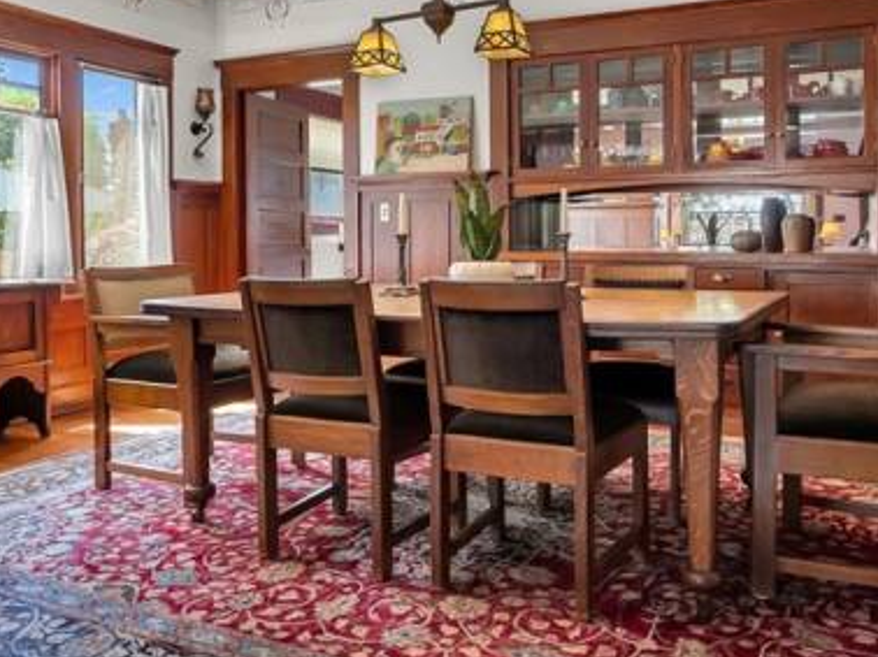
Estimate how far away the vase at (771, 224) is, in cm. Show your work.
Edges: (775, 195), (768, 253)
Physical size: about 31.8 cm
Apparent size = sqrt((775 - 768)^2 + (253 - 195)^2) = 58 px
Focal length: about 870 px
Depth = focal length * physical size / apparent size = 870 * 31.8 / 58 = 477.0 cm
